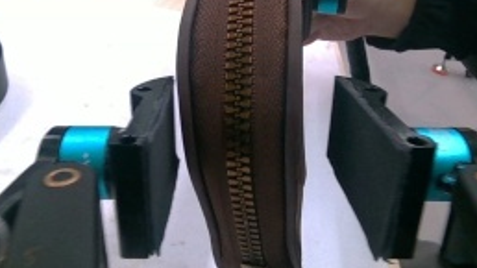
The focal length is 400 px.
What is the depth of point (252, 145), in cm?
8.9
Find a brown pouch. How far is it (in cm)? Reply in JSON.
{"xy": [241, 24], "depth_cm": 8.8}
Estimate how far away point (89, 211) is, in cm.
6.2
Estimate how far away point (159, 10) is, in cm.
50.3
